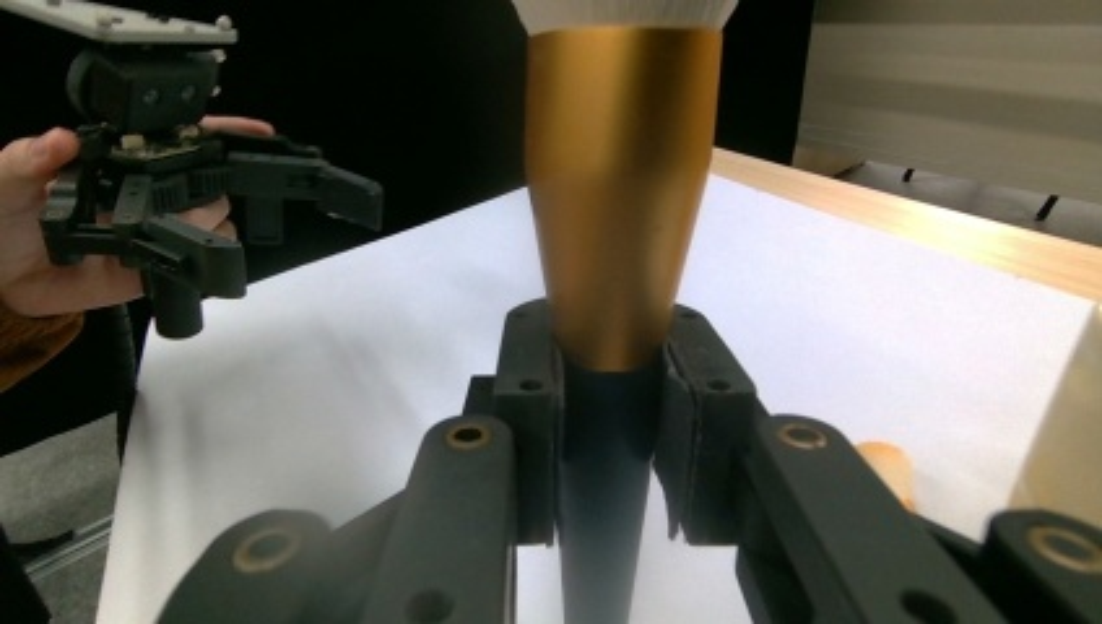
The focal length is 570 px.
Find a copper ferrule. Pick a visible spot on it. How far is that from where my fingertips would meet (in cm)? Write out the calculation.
Where the fingertips would meet: pixel (594, 354), depth ~ 11.2 cm
Copper ferrule: pixel (622, 79), depth ~ 6.7 cm
Ahead = object depth - fingertip depth = 6.7 - 11.2 = -4.5 cm
Right of the fingertips ~ 0.0 cm
Down from the fingertips ~ -3.6 cm
Total distance = sqrt(ahead**2 + right**2 + down**2) = sqrt((-4.5)**2 + 0.0**2 + (-3.6)**2) = 5.8 cm
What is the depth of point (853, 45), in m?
1.370
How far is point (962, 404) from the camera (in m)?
0.261
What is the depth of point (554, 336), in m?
0.092
